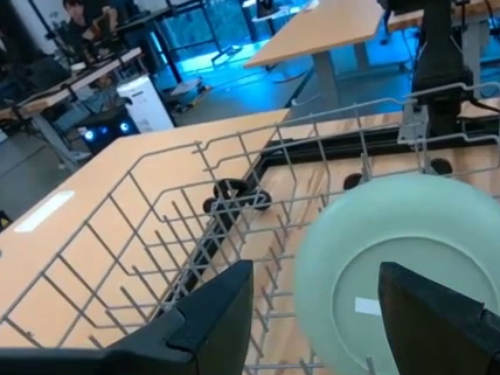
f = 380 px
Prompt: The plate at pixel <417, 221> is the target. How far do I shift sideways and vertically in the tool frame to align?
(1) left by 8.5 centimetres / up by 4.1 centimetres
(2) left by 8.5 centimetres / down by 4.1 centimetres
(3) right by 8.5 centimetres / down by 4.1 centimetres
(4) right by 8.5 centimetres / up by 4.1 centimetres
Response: 3

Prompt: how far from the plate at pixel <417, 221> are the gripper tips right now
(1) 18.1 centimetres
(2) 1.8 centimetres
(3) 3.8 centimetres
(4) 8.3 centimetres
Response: 1

